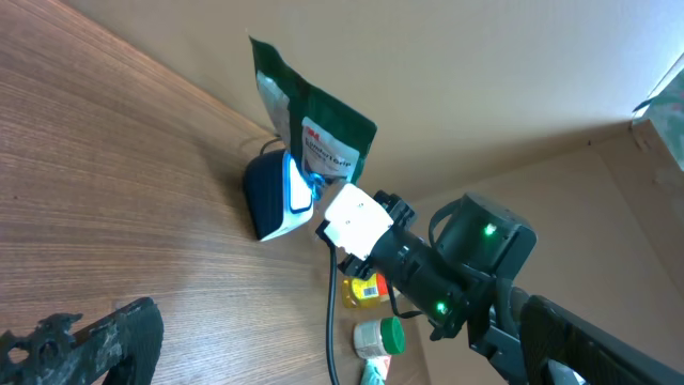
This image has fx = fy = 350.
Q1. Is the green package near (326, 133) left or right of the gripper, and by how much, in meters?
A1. left 0.015

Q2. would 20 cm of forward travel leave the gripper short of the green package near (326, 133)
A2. Yes

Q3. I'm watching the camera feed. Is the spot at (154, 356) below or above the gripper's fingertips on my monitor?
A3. Below

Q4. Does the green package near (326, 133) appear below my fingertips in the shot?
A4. No

